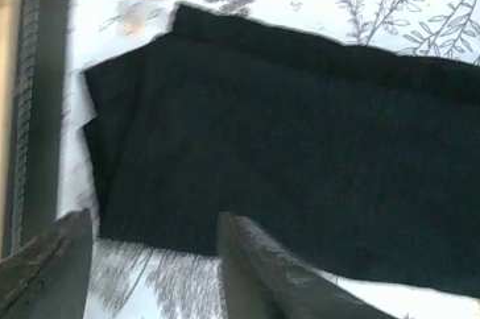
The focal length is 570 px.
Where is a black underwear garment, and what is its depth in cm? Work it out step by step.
Position in the image: (452, 177)
Opposite edges: (385, 282), (420, 58)
Size in the image = √((420 − 385)² + (282 − 58)²) = 227 px
True size ≈ 9.3 cm
Distance from the camera = focal length × true size / size in the image = 570 × 9.3 / 227 = 23.4 cm
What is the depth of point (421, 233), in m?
0.23
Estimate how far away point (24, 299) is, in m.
0.09
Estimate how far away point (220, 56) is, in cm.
22.9
